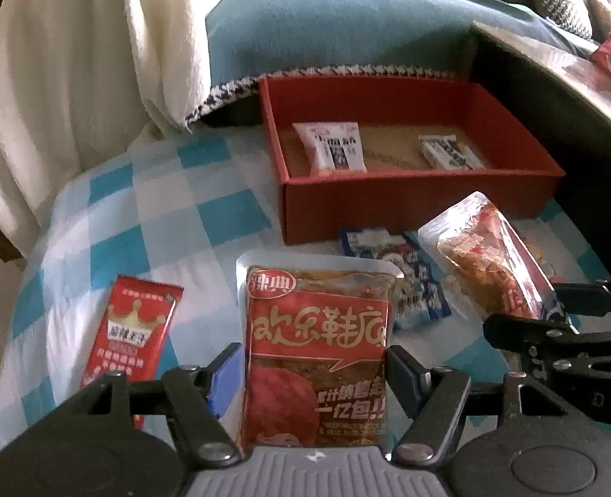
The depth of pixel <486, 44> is 13.7 inches.
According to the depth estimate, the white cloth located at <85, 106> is 11.6 inches from the camera.
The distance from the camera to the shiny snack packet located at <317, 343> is 5.7 inches.
